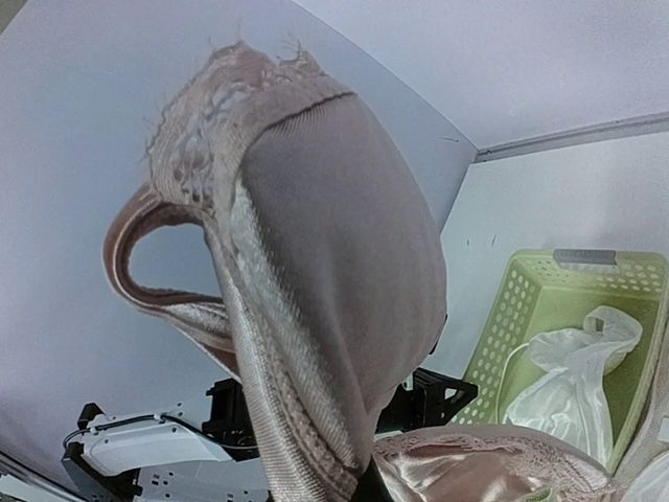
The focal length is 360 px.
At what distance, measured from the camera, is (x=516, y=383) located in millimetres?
400

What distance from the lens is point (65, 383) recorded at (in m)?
0.477

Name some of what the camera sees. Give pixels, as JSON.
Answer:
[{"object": "bra", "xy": [325, 315]}]

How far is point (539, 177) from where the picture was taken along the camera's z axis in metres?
0.538

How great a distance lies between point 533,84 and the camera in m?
0.493

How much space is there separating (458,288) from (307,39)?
54.6 centimetres

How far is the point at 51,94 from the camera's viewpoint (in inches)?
17.52

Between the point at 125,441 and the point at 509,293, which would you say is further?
the point at 509,293

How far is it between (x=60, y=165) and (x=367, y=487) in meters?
0.628

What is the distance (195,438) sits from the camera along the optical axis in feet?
0.960

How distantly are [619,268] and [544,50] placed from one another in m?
0.348

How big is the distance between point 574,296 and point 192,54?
701 millimetres

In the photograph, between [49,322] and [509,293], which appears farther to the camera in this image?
[49,322]

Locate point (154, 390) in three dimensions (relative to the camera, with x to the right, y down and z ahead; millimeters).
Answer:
(-297, 238, 538)

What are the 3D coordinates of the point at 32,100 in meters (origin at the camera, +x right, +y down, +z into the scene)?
(-0.502, -0.258, 0.432)

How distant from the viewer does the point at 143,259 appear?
53.0cm

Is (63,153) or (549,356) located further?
(63,153)

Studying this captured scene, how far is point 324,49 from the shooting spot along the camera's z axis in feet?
2.065
